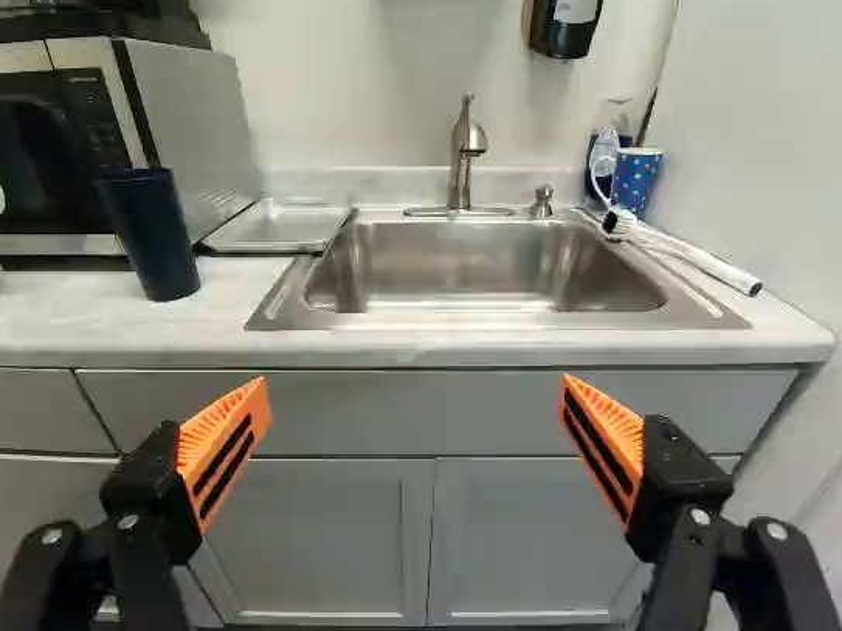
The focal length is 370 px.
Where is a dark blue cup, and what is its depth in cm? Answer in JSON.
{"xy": [149, 236], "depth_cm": 44.5}
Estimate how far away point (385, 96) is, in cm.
79.7
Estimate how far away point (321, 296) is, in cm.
56.8
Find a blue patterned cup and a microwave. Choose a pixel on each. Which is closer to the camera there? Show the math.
Blue patterned cup: at (634, 180), depth ≈ 71.1 cm
Microwave: at (155, 112), depth ≈ 48.7 cm
Depths: 48.7 < 71.1
Answer: microwave
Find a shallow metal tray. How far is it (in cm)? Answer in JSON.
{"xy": [276, 224], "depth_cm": 75.8}
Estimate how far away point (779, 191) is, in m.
0.48
